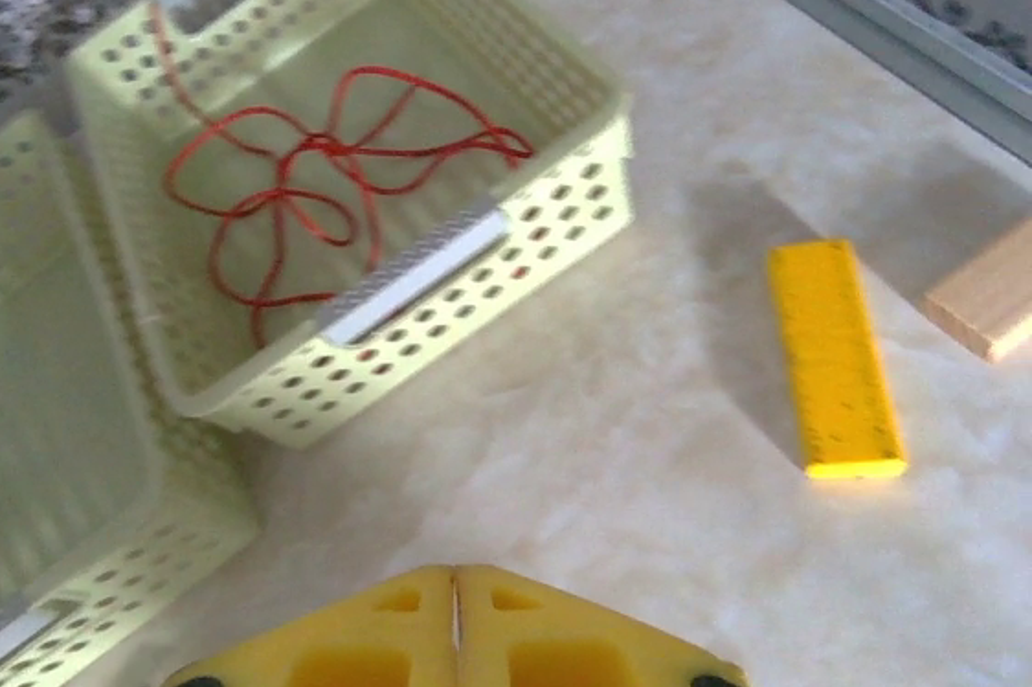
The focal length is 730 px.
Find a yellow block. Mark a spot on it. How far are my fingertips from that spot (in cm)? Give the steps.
Where the fingertips would meet: at (449, 600), depth ≈ 9.3 cm
Yellow block: at (834, 362), depth ≈ 25.9 cm
Forward = object depth - fingertip depth = 25.9 - 9.3 = 16.6 cm
Right of the fingertips ≈ 14.0 cm
Down from the fingertips ≈ -2.3 cm
Straight-line distance = √(forward² + right² + down²) = √(16.6² + 14.0² + (-2.3)²) = 21.8 cm
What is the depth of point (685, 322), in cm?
30.3
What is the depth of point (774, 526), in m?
0.255
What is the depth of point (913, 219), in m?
0.288
